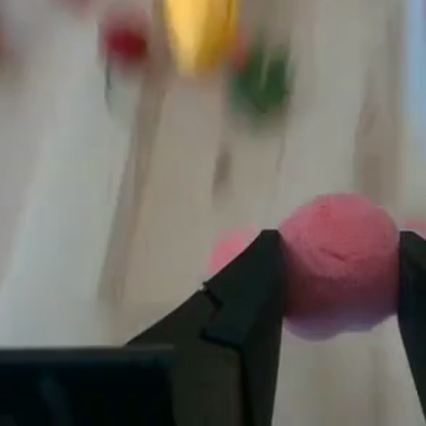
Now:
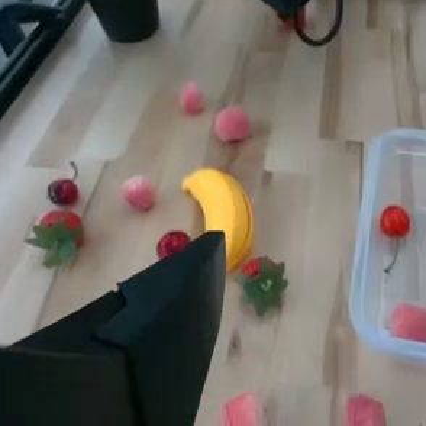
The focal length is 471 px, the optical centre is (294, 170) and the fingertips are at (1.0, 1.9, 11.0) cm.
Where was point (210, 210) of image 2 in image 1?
out of view
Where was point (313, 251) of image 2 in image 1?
[329, 30]
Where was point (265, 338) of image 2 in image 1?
[267, 159]
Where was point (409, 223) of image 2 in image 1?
out of view
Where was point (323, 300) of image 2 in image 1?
[347, 100]
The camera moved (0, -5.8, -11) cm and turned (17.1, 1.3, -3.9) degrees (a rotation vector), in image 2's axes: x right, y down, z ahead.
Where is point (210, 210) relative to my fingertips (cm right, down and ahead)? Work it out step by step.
Match in image 1: out of view, so can't triangulate
Estimated depth ≈ 36.0 cm
Right of the camera = (x - centre x) · depth / focal length = (210 - 294) · 36.0 / 471 = -6.4 cm
Down from the camera = (y - centre y) · depth / focal length = (210 - 170) · 36.0 / 471 = 3.1 cm
From the fingertips = (right, down, depth) - fingertips = (-6.4, 3.1, 36.0) - (1.0, 1.9, 11.0) = (-7.4, 1.2, 25.0) cm
If I closed now, would that point be between the fingertips? no
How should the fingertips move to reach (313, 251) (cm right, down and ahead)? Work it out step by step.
Match in image 1: (329, 30)
Lens distortion: small
Corrected for the turn = (329, 30) rotated by (-17.1, -1.3, 3.9) degrees = (321, 177)
Shift in y = 177 - 251 = -74 px
Pixels from centre = 177 - 170 = 7 px
Depth = (focal length · move down - pixels from centre · move ahead) / shift = (471 · (-5.8) - 7 · (-11)) / (-74) = (-2731.8 - (-77)) / (-74) = -2654.8 / (-74) = 35.9 cm
Right of the camera = (x - centre x) · depth / focal length = (313 - 294) · 35.9 / 471 = 1.4 cm
Down from the camera = (y - centre y) · depth / focal length = (251 - 170) · 35.9 / 471 = 6.2 cm
From the fingertips = (right, down, depth) - fingertips = (1.4, 6.2, 35.9) - (1.0, 1.9, 11.0) = (0.4, 4.3, 24.9) cm
If I closed now, would that point be between the fingertips? no
